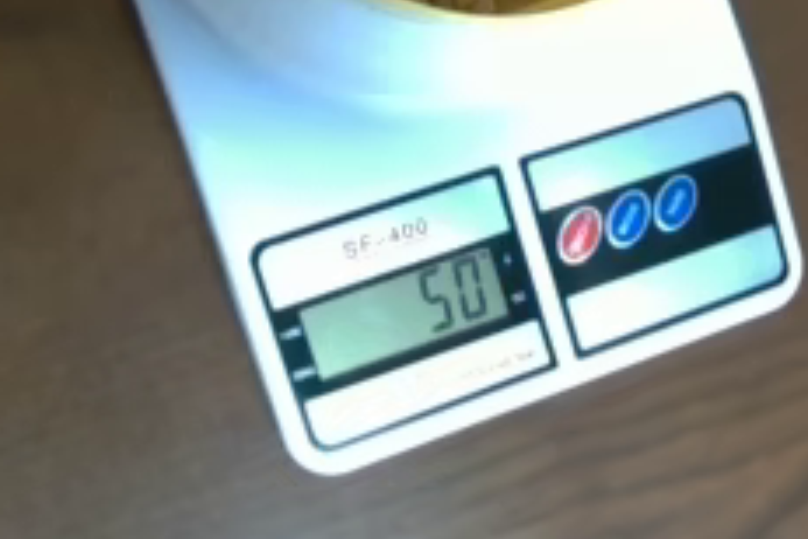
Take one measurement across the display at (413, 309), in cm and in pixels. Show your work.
Actual size ~ 5.1 cm
Endpoints: (312, 345), (500, 279)
Size in pixels = sqrt((500 - 312)**2 + (345 - 279)**2) = 199 px
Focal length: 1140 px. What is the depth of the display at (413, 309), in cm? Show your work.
Distance = focal length * actual size / size in pixels = 1140 * 5.1 / 199 = 29.2 cm
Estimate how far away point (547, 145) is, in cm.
29.7
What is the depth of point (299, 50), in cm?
25.6
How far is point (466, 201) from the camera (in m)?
0.292
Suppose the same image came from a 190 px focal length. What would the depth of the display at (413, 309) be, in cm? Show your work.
Distance = focal length * actual size / size in pixels = 190 * 5.1 / 199 = 4.9 cm
